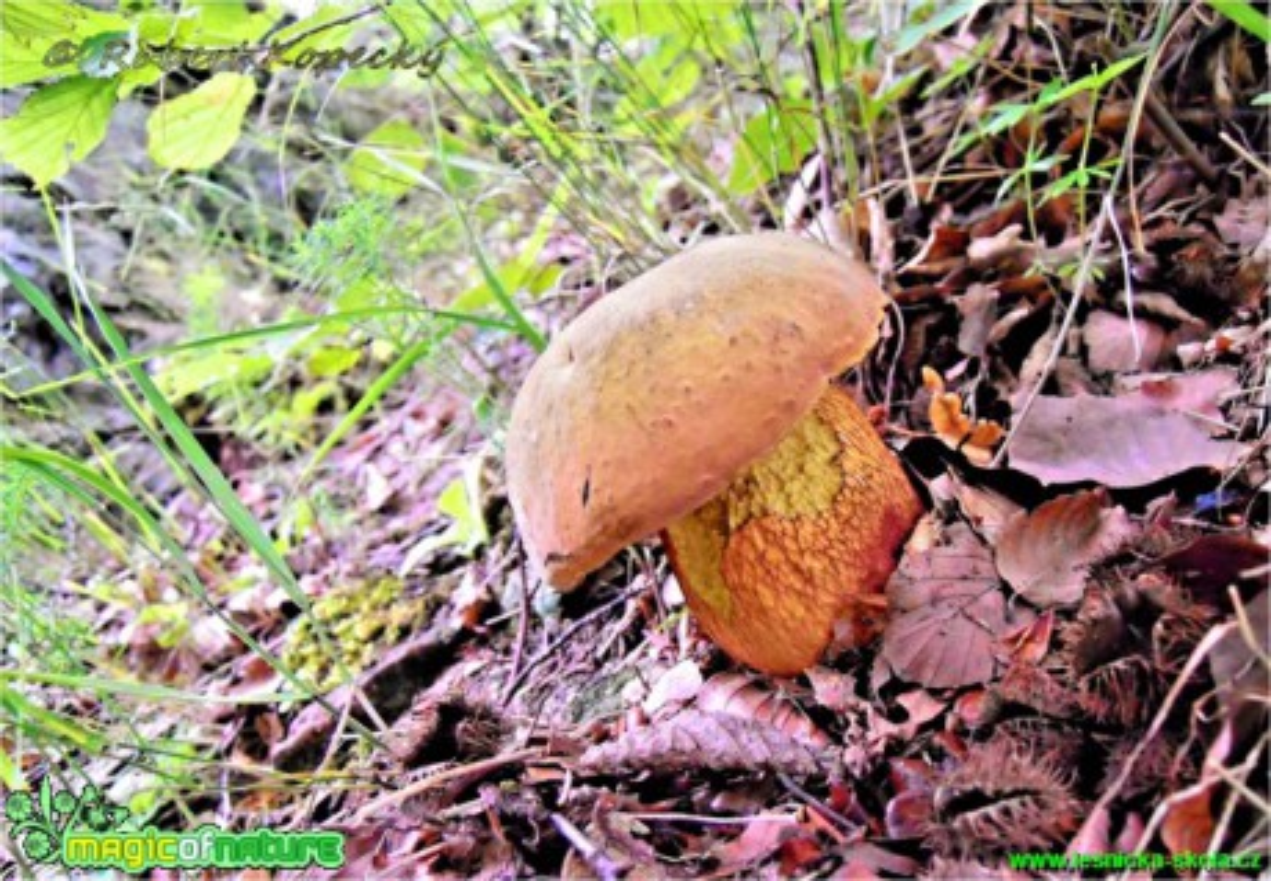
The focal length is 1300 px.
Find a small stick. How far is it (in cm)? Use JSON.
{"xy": [443, 780], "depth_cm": 33.9}
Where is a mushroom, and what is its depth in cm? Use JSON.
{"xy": [722, 443], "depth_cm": 28.5}
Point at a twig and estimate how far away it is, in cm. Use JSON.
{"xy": [1065, 327], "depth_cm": 34.6}
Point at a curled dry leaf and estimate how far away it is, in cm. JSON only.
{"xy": [705, 747], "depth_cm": 31.5}
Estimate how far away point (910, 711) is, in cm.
30.4
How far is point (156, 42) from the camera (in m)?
0.352
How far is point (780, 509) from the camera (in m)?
0.329
